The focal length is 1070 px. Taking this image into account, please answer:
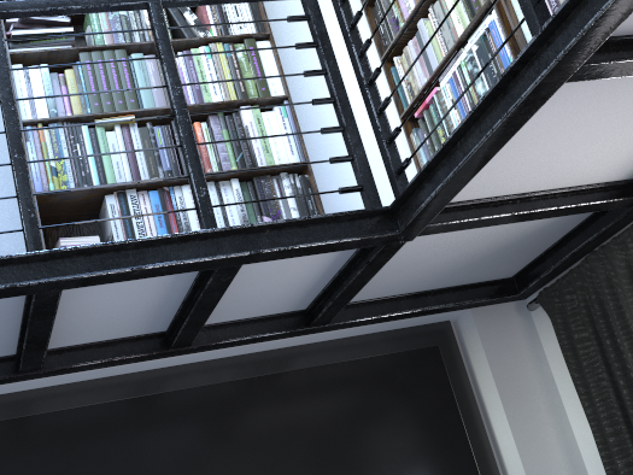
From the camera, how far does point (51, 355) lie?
143 inches

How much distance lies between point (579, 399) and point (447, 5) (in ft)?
5.13

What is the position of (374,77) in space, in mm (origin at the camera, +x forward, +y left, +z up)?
(3292, -174, 487)

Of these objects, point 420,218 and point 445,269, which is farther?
point 445,269

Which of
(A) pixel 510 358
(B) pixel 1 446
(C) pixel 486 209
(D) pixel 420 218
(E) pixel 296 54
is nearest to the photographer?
(D) pixel 420 218

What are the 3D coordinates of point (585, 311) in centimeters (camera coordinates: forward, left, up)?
(385, -93, -26)

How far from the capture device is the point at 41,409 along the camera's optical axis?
12.2 feet

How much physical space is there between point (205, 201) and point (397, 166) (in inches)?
23.4

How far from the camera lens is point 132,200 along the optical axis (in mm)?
3736

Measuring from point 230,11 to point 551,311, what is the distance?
1.68 metres

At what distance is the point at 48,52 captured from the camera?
385 cm

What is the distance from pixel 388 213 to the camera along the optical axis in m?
3.25

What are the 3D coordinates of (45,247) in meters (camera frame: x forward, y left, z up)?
(3.53, 0.91, -0.03)

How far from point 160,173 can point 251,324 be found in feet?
2.13

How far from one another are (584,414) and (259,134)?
1.60 m

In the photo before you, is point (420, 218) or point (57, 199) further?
point (57, 199)

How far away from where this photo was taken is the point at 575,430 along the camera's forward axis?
4.19 metres

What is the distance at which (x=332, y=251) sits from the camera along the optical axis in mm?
3190

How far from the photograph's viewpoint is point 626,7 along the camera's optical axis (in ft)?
7.37

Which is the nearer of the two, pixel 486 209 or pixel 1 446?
pixel 486 209

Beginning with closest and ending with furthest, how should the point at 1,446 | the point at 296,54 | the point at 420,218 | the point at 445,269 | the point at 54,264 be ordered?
the point at 54,264 < the point at 420,218 < the point at 1,446 < the point at 445,269 < the point at 296,54

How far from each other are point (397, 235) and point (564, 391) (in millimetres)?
1364

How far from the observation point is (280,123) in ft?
13.2
